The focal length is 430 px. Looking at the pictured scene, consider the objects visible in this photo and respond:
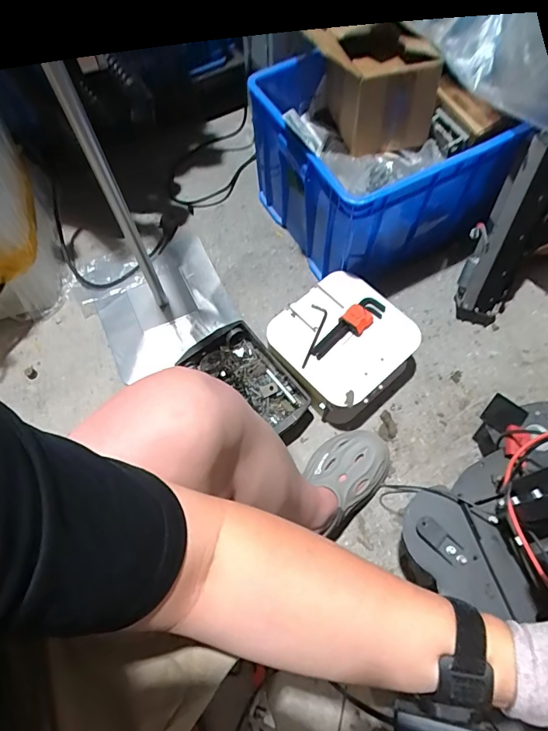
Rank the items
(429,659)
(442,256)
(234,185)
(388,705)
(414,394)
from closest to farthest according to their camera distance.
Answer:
(429,659), (388,705), (414,394), (442,256), (234,185)

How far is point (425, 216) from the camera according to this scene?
2.966 feet

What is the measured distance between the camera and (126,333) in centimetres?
97.6

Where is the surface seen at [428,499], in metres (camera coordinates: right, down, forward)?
(0.234, 0.203, 0.657)

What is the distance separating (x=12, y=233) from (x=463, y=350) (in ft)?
3.19

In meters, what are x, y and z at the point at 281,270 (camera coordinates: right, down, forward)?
(0.018, -0.236, 1.077)

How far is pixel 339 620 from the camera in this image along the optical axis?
0.30 meters

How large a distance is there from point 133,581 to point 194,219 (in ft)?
3.38

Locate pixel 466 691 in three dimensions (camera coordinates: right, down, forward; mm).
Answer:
(129, 219, 290)

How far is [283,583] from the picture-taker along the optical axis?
11.91 inches

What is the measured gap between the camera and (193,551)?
0.29 m

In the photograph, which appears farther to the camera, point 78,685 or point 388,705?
point 388,705

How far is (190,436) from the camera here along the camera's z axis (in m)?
0.35

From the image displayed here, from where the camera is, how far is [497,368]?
93.5 cm

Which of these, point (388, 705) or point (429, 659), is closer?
point (429, 659)

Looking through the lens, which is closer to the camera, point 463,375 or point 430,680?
point 430,680

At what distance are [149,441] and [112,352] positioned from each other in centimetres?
68.8

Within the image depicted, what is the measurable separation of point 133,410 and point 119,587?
0.457 feet

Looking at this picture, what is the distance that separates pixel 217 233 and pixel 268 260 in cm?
15.9

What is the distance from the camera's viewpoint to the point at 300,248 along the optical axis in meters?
1.09

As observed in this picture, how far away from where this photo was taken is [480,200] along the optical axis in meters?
0.94

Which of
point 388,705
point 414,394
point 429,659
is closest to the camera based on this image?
point 429,659

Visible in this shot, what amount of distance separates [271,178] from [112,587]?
102.9 cm
